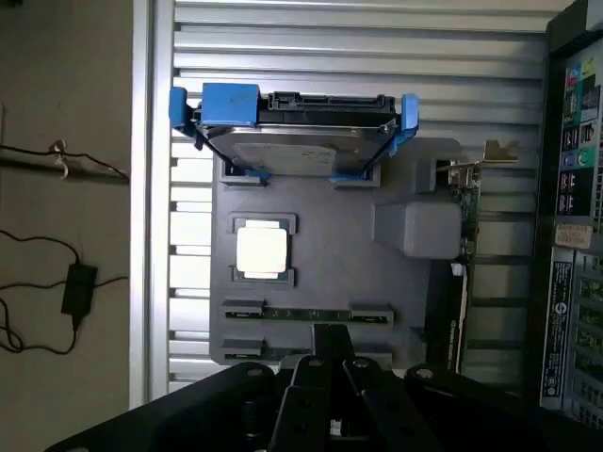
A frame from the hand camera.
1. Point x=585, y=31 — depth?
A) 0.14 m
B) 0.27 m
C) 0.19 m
B) 0.27 m
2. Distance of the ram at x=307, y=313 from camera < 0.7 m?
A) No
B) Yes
B) Yes
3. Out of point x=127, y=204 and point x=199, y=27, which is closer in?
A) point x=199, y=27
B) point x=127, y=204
A) point x=199, y=27
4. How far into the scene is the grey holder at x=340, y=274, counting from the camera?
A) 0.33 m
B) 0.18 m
A) 0.33 m
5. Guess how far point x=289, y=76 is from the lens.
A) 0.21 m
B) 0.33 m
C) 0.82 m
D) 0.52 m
B) 0.33 m
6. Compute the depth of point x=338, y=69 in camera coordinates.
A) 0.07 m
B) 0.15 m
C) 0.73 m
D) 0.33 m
D) 0.33 m
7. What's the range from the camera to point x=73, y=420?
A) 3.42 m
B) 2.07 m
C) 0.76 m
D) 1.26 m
D) 1.26 m
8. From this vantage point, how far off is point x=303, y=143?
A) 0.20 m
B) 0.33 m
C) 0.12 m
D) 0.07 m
A) 0.20 m
